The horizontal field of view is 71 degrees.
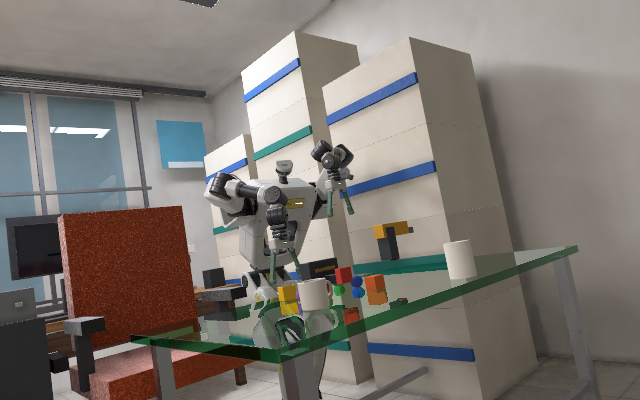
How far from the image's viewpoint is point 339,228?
9.917 ft

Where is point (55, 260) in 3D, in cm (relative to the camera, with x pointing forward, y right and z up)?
(321.1, -188.9, -43.2)

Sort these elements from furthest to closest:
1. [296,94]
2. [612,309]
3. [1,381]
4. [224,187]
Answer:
[296,94], [612,309], [224,187], [1,381]

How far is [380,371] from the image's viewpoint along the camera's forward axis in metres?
2.699

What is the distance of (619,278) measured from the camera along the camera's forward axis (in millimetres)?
2445

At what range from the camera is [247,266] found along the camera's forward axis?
3757mm

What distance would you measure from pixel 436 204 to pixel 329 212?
0.614m

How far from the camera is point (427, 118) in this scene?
2.358 meters

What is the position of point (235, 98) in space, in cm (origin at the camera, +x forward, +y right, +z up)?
(527.4, -99.1, 119.0)

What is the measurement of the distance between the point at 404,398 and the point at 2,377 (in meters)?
1.892

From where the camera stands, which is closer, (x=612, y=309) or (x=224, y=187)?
(x=224, y=187)

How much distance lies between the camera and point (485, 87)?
9.681ft

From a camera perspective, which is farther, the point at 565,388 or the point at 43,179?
the point at 43,179

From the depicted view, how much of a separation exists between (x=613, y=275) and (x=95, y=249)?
266.6cm

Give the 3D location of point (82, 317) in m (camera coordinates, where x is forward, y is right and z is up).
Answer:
(1.821, -0.961, -0.476)

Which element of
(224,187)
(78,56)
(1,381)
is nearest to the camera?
(1,381)

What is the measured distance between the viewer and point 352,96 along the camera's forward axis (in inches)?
107.42

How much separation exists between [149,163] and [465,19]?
11.930ft

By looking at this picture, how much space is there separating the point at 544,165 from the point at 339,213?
4.265 ft

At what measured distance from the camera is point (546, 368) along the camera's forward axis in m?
2.570

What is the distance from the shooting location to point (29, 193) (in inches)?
159.38

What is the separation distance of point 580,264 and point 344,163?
149.2cm

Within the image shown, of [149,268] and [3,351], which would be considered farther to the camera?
[149,268]
